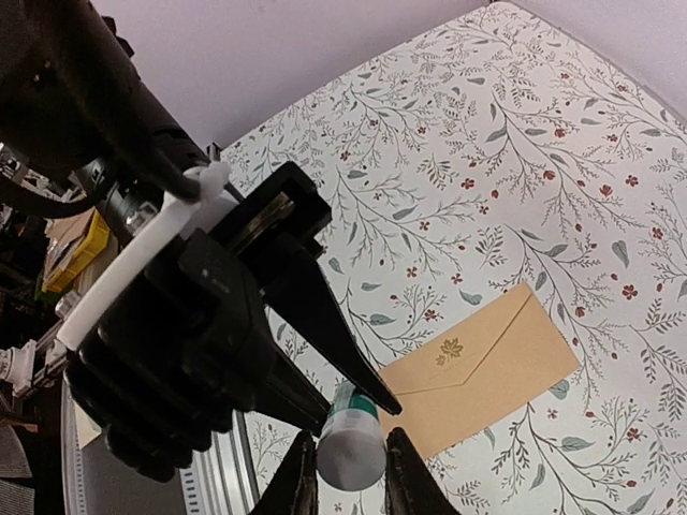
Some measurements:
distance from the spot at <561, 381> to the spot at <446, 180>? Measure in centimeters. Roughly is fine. Around 28 cm, point to point.
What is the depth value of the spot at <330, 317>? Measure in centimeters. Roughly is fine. I'd say 13 cm.
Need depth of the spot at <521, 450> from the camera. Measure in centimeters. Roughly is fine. It's roughly 28 cm from the lens.
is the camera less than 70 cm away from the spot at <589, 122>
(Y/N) Y.
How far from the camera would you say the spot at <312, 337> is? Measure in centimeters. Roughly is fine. 13 cm, roughly.
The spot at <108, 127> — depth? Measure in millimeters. About 42 mm.
